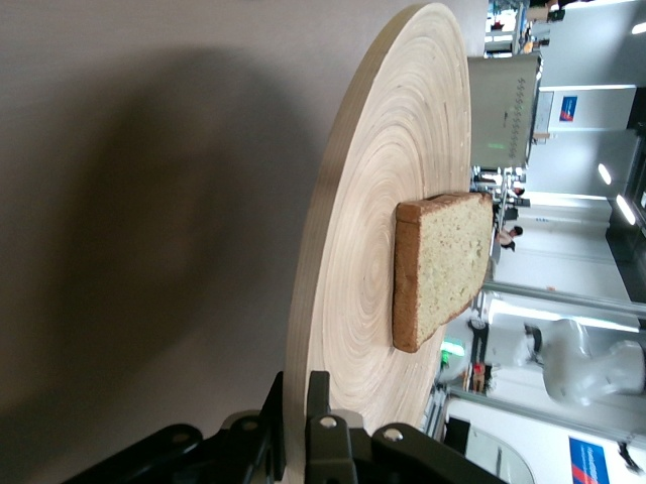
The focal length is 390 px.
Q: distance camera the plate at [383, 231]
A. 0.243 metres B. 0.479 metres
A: A.
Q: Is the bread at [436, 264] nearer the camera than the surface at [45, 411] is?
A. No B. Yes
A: A.
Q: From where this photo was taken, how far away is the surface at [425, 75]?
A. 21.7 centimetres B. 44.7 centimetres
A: A.
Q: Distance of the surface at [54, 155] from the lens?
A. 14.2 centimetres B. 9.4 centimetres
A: A.
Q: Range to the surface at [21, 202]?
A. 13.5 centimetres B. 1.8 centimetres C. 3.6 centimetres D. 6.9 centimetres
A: A.
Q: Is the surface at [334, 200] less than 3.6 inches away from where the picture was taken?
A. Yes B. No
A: B.
